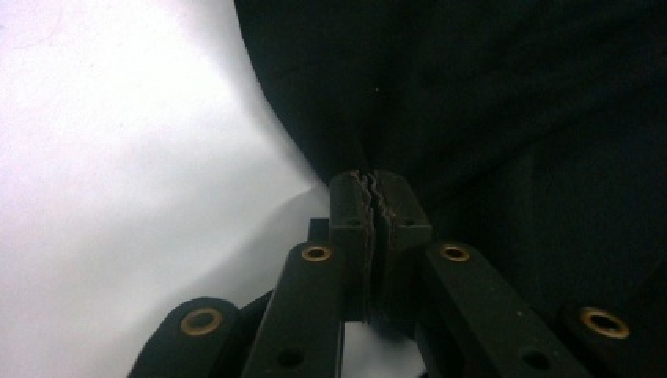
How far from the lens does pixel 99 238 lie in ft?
0.341

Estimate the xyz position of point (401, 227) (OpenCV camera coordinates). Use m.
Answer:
(0.016, 0.009, 0.079)

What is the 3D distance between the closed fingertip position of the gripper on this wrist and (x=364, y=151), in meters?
0.023

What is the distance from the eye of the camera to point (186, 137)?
11.9cm

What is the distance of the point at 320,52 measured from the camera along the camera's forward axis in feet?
0.417

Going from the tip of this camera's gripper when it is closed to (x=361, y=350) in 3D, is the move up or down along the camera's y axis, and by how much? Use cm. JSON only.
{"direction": "down", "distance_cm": 5.2}

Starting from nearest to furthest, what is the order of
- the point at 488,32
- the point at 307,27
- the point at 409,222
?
the point at 409,222 < the point at 307,27 < the point at 488,32

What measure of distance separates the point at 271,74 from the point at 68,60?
0.075 meters

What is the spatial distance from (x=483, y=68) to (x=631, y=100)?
3.59 inches

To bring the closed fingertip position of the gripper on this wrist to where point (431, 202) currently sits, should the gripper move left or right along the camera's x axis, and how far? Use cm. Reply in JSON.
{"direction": "right", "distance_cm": 2.6}

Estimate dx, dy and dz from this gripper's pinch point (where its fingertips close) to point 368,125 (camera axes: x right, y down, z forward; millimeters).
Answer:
(3, -31, 13)

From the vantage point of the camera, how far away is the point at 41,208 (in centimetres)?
10.4

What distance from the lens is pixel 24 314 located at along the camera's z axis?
0.314ft

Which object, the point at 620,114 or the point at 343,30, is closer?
the point at 343,30

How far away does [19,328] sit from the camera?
0.310 ft

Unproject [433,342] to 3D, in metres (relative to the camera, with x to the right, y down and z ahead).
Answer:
(0.021, 0.032, 0.071)

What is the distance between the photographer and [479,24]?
0.157 meters

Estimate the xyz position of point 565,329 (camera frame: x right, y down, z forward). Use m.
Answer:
(0.040, 0.024, 0.058)

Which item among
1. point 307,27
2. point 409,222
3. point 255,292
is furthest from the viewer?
point 307,27

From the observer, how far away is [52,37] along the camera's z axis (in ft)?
0.411

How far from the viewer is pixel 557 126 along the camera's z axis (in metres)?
0.161

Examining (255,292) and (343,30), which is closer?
(255,292)

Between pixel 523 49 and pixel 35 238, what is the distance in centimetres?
20.9

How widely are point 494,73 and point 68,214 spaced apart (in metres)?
0.174

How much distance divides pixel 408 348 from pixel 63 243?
0.401ft

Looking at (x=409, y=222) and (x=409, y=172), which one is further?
(x=409, y=172)

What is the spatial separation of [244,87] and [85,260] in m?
0.077
